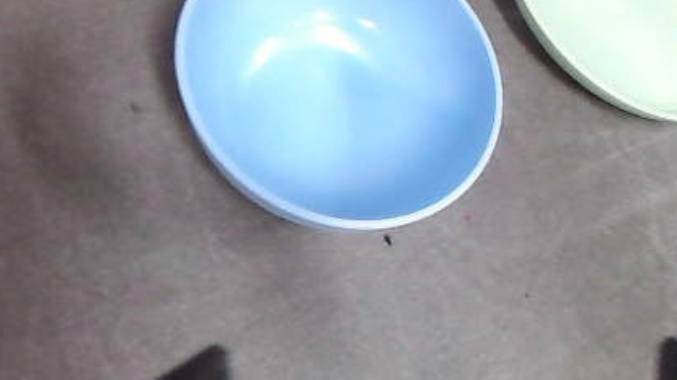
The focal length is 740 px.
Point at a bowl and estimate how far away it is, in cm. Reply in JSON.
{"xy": [338, 70], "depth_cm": 35.4}
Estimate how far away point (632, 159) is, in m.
0.417
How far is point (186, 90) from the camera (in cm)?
27.5
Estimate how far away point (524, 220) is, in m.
0.377
